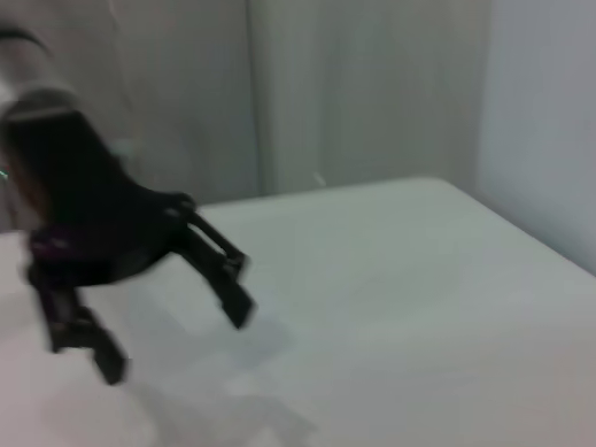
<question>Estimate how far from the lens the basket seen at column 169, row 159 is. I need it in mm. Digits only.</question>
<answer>Not in this picture</answer>
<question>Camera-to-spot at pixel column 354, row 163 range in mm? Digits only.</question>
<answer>1212</answer>
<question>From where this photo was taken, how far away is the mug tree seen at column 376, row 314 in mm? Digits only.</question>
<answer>Not in view</answer>
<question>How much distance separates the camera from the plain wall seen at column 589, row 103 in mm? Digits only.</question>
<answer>631</answer>
